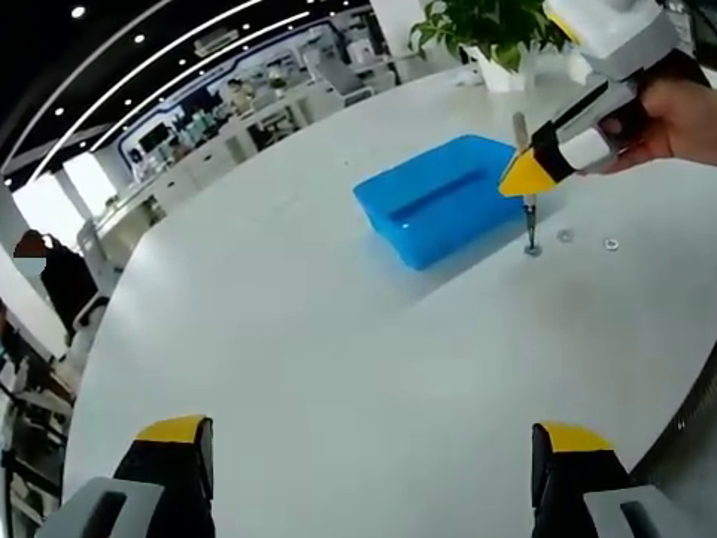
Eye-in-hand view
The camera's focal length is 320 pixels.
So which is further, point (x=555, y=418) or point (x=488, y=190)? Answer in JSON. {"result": "point (x=488, y=190)"}
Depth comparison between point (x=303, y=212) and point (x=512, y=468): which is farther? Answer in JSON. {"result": "point (x=303, y=212)"}
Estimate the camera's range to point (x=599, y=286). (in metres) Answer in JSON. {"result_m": 0.195}
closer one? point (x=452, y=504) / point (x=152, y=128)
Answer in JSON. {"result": "point (x=452, y=504)"}
